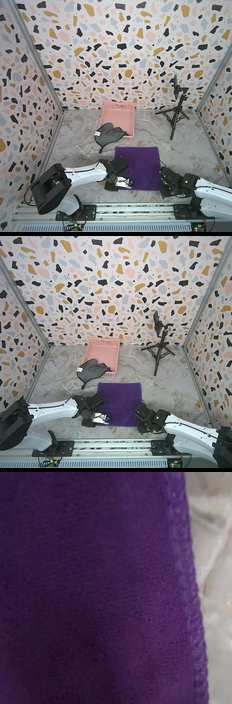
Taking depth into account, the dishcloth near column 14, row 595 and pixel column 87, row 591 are 2.4 centimeters apart.
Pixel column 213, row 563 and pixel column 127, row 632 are 3.4 centimeters apart.
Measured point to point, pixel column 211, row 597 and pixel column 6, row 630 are 6.8 centimeters apart.
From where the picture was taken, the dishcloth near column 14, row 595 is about 8.0 centimeters away.
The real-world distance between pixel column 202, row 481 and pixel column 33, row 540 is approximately 5.2 centimeters.
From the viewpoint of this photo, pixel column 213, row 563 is 6.9 centimeters away.
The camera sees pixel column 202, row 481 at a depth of 6.8 centimeters.
